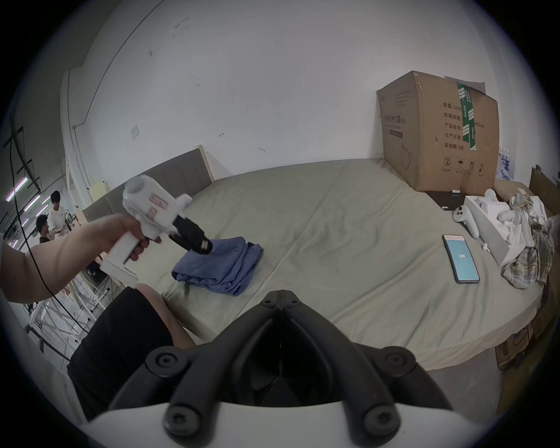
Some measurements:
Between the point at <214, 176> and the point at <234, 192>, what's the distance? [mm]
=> Just about 730 mm.
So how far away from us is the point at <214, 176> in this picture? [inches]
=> 59.9 in, roughly.
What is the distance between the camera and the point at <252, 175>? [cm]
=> 124.4 cm or so.
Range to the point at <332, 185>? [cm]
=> 72.5 cm from the camera.
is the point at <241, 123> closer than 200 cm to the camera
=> yes
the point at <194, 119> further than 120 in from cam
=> no
